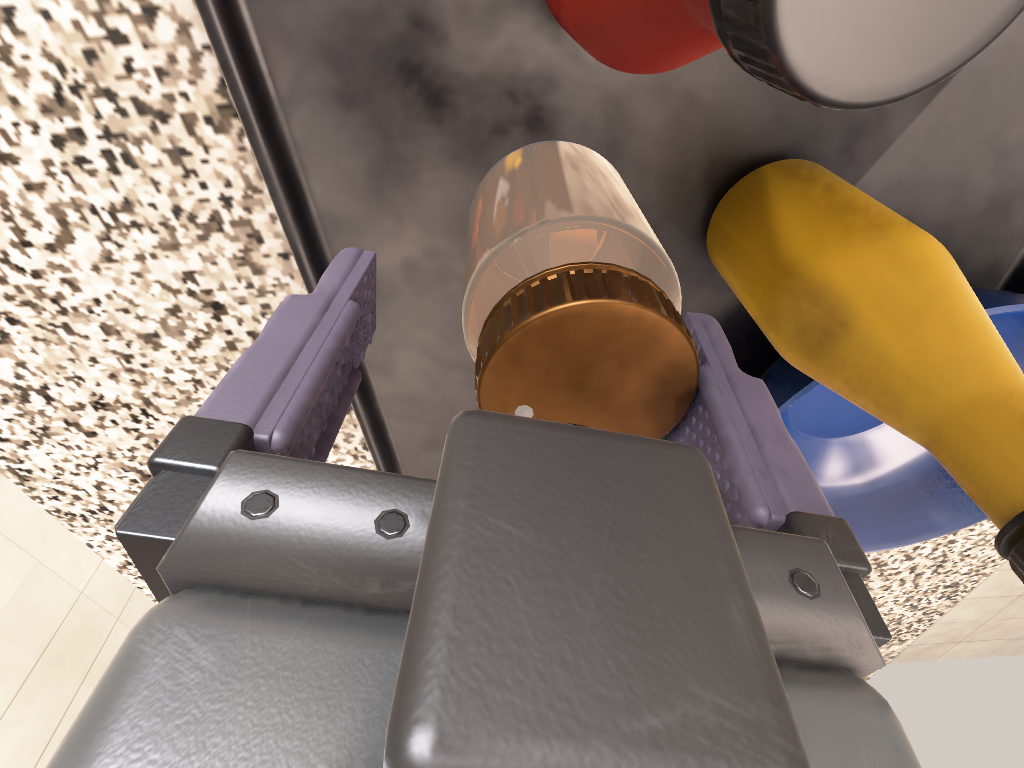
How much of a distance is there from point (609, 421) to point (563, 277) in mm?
42

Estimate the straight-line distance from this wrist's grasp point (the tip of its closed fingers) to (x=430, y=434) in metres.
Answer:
0.155

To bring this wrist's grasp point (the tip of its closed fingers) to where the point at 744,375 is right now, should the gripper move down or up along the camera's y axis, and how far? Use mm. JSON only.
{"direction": "down", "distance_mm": 18}

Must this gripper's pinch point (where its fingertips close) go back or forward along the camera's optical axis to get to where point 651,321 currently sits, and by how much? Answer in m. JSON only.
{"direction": "back", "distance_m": 0.044}

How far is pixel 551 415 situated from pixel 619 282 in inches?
1.53

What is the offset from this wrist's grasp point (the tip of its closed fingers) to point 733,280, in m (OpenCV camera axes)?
(0.079, -0.018, 0.028)

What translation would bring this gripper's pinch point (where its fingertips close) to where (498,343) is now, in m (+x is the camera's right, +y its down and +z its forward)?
(-0.008, 0.011, -0.041)

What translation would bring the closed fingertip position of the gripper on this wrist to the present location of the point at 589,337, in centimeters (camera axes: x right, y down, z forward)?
(1.3, 1.0, -4.2)

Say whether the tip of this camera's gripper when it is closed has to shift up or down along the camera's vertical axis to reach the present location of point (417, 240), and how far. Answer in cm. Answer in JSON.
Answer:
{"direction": "up", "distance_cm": 4.2}

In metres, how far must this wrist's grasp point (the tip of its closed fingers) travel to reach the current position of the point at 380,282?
0.098

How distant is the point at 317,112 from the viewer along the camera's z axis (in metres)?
0.180

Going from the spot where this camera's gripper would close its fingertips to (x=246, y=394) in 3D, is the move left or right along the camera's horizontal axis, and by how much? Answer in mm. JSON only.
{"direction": "left", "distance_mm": 55}

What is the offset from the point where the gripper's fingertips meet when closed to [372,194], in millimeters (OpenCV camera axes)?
(-61, -56, 43)

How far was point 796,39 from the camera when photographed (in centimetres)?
4.7

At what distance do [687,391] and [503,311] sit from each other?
0.052 meters

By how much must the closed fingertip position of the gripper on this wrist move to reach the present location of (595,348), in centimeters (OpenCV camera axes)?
(1.5, 1.2, -4.0)

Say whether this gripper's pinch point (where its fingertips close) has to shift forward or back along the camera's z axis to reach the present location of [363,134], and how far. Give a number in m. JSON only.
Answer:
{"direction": "forward", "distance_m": 0.028}

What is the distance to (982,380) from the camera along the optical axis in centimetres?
11.1

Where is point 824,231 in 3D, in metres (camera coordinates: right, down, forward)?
(0.094, -0.046, 0.148)

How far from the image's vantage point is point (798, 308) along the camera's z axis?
147 mm
